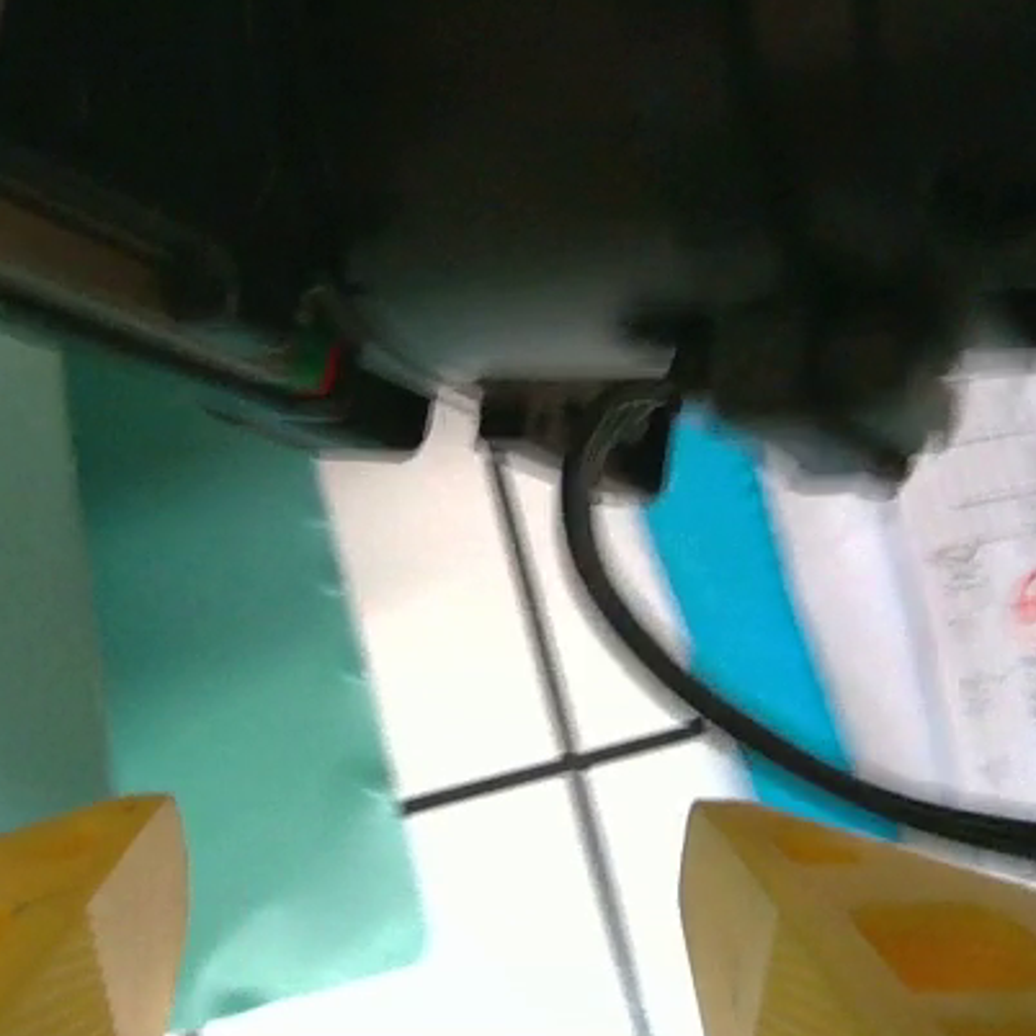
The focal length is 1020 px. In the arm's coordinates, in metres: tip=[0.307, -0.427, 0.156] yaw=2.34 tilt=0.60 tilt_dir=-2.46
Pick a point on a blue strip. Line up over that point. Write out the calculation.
Blue strip: pixel (735, 547)
Spot straight below the gripper: (391, 710)
Error right in the image ~ 0.082 m
Error up in the image ~ 0.037 m
Image right, in the arm's axes = (cos(yaw), sin(yaw)) = (cos(2.34), sin(2.34)) = (-0.696, 0.718)
Image up, in the arm's axes = (-sin(yaw), cos(yaw)) = (-0.718, -0.696)
Move = error right * image right + error up * image up = 0.082 * (-0.696, 0.718) + 0.037 * (-0.718, -0.696) = (-0.084, 0.033) m
New position = tip + move = (0.307, -0.427) + (-0.084, 0.033) = (0.223, -0.394) m
Length of the move = sqrt((-0.084)**2 + 0.033**2) = 0.090 m
Lined up already (within 0.02 m)? 0.090 >= 0.02, so no
